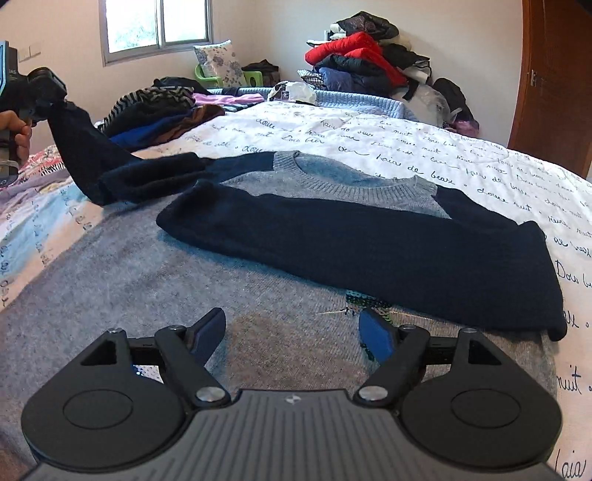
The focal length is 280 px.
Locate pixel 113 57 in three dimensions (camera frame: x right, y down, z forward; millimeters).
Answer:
(-1311, -1391, 1344)

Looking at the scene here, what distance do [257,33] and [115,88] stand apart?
159.7 cm

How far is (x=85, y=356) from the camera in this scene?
0.205ft

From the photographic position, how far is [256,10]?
6.773 ft

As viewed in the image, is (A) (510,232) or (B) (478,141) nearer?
(A) (510,232)

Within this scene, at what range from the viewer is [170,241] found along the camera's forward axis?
0.23 metres

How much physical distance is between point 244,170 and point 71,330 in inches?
10.74

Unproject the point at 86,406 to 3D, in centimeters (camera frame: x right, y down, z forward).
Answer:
(-4.6, 3.6, 4.1)

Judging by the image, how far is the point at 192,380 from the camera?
6.1 cm

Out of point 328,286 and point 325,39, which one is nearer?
point 328,286

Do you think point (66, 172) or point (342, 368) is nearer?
point (342, 368)

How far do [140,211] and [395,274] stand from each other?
0.27 m

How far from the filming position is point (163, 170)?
313 millimetres

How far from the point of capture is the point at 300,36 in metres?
2.08

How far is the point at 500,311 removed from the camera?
14.8 cm

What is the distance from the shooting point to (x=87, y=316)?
161mm

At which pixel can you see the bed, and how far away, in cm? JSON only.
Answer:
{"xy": [426, 148], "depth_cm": 43.7}

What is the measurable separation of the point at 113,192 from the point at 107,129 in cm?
36.5
